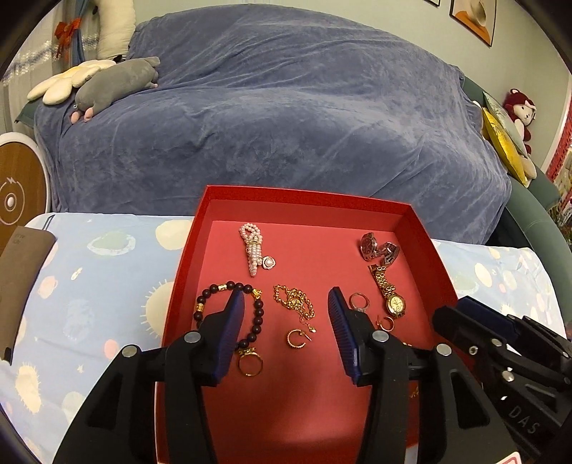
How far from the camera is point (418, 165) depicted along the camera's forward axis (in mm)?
623

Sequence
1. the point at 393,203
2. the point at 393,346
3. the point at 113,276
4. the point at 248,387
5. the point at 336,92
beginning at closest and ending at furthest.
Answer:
the point at 393,346
the point at 248,387
the point at 113,276
the point at 393,203
the point at 336,92

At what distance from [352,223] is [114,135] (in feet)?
2.48

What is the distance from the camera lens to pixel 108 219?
22.5 centimetres

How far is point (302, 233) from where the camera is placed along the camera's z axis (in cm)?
25.0

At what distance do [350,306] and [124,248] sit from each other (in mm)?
250

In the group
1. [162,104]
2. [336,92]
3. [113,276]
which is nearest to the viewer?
[113,276]

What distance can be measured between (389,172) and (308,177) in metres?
0.26

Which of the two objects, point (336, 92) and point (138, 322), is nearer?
point (138, 322)

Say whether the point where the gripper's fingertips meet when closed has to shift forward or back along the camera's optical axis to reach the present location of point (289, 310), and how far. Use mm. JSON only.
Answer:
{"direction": "forward", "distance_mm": 58}

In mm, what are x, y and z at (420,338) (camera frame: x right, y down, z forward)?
(135, 100, 178)

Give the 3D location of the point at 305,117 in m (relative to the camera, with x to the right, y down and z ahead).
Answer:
(0.053, -0.350, 0.565)

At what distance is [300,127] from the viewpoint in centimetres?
56.3

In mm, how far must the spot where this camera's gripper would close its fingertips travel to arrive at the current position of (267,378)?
75

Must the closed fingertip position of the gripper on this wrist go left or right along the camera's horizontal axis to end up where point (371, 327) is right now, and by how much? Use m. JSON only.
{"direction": "right", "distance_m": 0.036}

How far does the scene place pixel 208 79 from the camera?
727 millimetres

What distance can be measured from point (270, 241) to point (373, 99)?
0.91 meters

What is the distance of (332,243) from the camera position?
246mm

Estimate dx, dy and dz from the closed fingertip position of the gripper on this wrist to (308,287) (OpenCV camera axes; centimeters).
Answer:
(2.1, 1.0, 7.7)

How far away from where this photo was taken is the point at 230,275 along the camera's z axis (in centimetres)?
20.2

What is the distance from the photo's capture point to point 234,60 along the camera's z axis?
0.71 metres

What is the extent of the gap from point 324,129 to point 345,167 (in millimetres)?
128

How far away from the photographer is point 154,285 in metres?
0.18

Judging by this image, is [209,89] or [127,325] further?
[209,89]

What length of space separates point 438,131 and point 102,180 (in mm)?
1367

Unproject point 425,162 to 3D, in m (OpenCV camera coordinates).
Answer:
(0.476, -0.265, 0.620)

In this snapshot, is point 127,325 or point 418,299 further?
point 418,299
